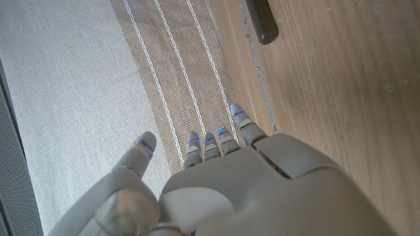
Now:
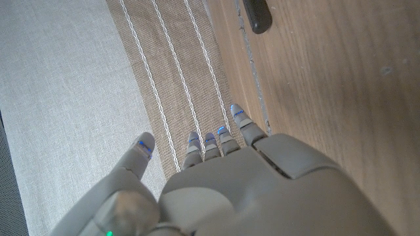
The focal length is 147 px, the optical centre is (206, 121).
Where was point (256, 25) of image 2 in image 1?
[263, 36]
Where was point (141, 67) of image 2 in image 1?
[148, 73]
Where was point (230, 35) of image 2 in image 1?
[235, 40]
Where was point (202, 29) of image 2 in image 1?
[207, 33]
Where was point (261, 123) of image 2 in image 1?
[267, 127]
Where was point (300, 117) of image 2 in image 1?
[306, 124]
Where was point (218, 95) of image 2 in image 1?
[223, 98]
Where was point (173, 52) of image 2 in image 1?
[179, 58]
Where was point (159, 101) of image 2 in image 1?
[166, 105]
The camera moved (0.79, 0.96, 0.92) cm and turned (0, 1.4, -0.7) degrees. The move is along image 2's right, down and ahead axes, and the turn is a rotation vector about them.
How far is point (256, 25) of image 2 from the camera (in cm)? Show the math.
Same point in image 1: (263, 36)
Lens distortion: small, but non-square pixels can throw off triangulation
Depth by eye ≈ 17.6 cm
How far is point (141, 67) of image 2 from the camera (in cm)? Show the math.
Same point in image 1: (148, 73)
Lens distortion: small, but non-square pixels can throw off triangulation
Depth by eye ≈ 50.9 cm
